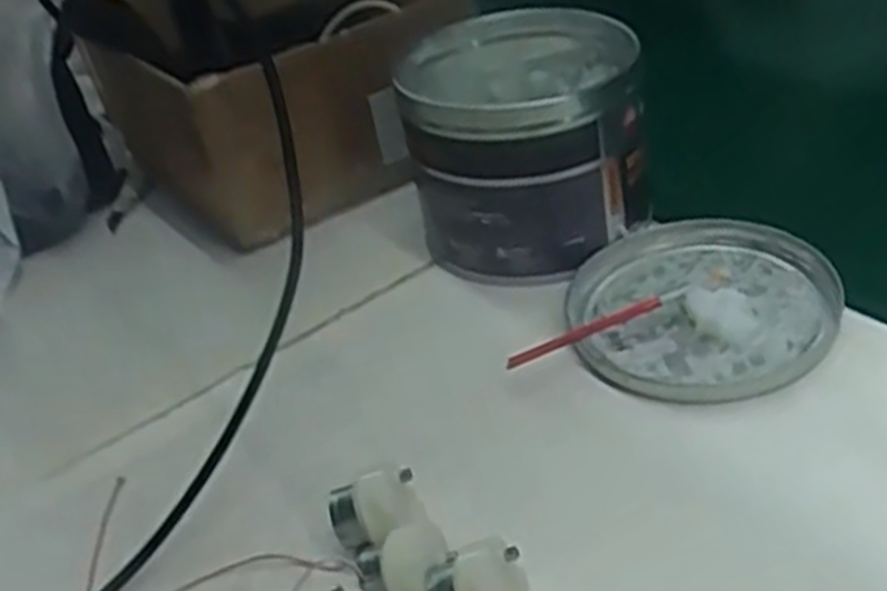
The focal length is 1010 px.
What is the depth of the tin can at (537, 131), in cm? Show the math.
Edges: (521, 8), (521, 285)
Real size: about 15.3 cm
Apparent size = 285 - 8 = 277 px
Depth = focal length * real size / apparent size = 1010 * 15.3 / 277 = 55.8 cm
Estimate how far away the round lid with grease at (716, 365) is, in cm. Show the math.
Edges: (563, 310), (844, 310)
Real size: about 13.7 cm
Apparent size = 844 - 563 = 281 px
Depth = focal length * real size / apparent size = 1010 * 13.7 / 281 = 49.2 cm
